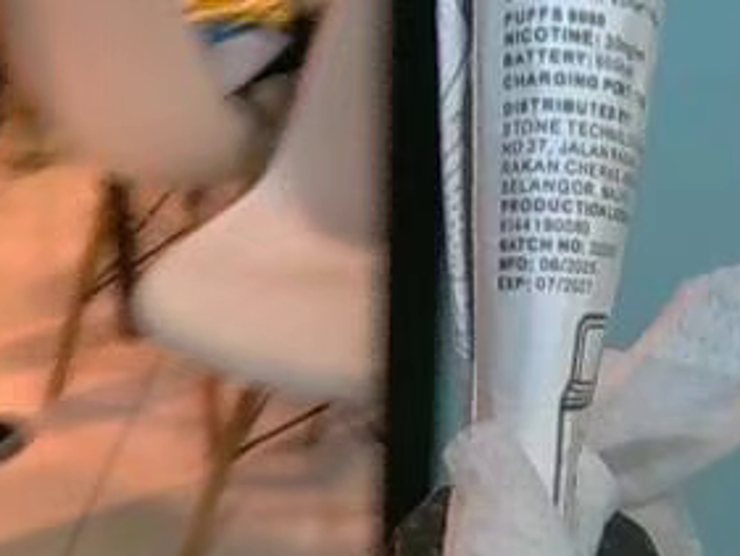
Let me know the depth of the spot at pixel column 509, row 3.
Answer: 9.2 cm.
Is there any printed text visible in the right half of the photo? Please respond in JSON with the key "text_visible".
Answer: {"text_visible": "yes"}
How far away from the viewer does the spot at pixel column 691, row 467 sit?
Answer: 9.3 cm.
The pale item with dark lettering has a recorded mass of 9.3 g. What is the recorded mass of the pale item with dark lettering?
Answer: The recorded mass of the pale item with dark lettering is 9.3 g.
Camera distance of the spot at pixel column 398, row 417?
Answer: 49.1 cm.
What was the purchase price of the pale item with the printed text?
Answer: The purchase price cannot be determined from the photo.
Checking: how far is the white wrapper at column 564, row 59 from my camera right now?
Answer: 9.0 cm.
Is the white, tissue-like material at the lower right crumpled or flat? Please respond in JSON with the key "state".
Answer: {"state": "crumpled"}
